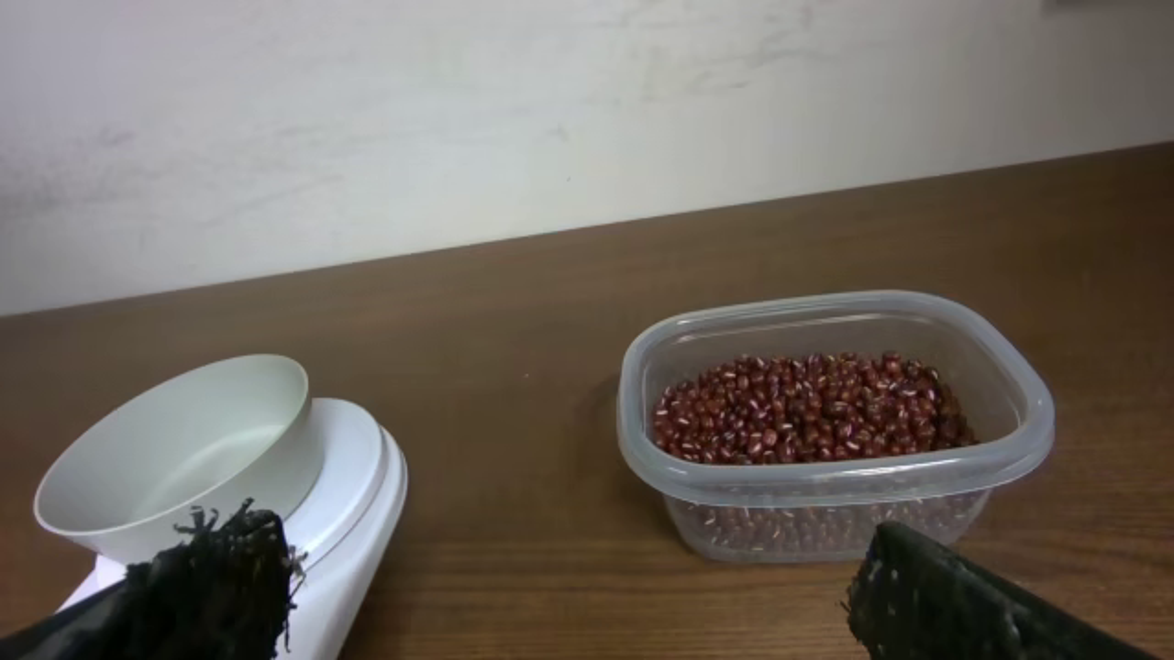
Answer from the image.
Looking at the bean container at (797, 512), how wide is it?
157 millimeters.
Compare the bean container at (797, 512) with the smooth white plastic scale: which one is closer to the camera?
The bean container.
